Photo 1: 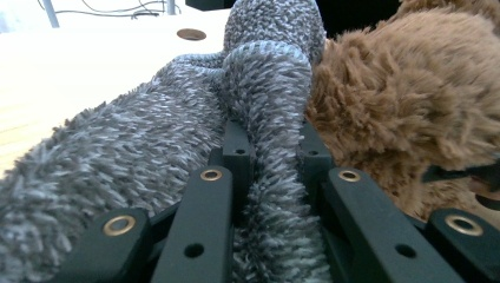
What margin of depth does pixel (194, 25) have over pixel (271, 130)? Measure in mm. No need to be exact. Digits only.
362
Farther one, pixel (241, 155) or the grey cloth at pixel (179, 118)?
grey cloth at pixel (179, 118)
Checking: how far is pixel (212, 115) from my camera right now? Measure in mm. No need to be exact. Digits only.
118
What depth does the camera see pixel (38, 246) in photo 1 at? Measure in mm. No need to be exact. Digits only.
69
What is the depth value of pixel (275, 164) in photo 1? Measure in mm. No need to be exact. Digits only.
87
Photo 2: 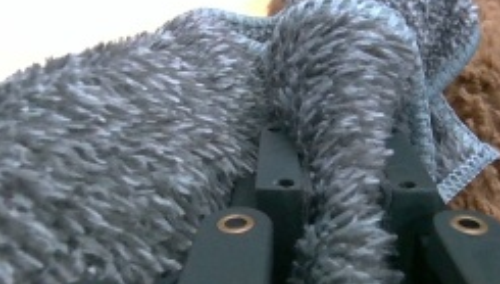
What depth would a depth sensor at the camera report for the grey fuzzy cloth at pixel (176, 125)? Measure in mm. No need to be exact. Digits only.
103
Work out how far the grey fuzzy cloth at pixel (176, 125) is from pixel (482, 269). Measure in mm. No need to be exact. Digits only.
69
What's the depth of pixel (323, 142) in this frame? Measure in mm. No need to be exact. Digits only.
93
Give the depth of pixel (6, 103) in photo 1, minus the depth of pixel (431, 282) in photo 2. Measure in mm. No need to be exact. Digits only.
173
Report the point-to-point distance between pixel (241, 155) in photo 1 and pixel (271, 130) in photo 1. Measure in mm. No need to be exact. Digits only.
16
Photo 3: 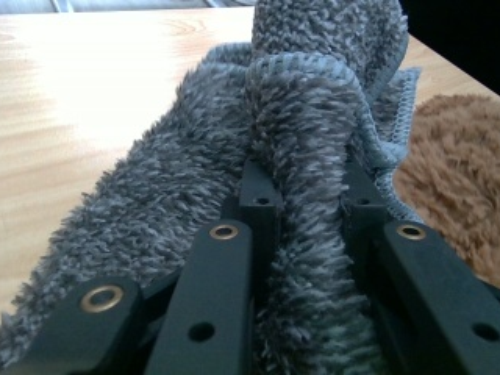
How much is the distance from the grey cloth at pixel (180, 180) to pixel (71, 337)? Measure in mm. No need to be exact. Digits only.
61
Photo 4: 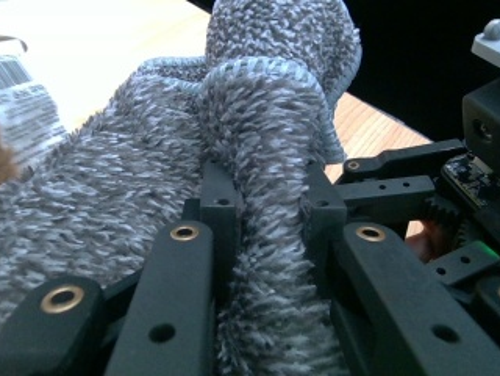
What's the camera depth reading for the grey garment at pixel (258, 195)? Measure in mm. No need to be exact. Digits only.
89
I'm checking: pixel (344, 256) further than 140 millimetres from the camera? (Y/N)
N
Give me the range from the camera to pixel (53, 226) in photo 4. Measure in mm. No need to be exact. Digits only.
93
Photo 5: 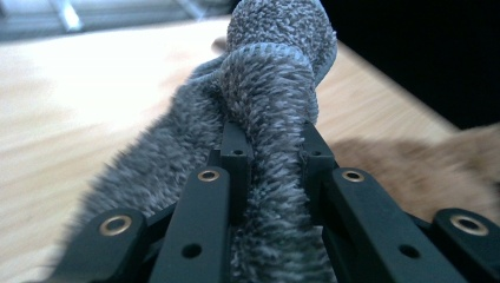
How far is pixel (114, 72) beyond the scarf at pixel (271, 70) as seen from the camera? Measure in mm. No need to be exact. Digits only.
224
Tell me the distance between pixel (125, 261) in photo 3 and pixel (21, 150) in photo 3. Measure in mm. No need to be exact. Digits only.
175
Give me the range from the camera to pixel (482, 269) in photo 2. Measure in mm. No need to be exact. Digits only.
62
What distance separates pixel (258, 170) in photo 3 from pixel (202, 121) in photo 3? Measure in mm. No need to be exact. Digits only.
32
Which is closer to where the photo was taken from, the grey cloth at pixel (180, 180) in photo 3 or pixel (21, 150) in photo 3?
grey cloth at pixel (180, 180) in photo 3
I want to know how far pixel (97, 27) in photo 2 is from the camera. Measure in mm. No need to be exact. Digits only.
329
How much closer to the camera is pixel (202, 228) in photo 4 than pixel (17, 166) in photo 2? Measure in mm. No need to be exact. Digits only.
23
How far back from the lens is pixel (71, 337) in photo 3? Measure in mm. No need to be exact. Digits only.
54
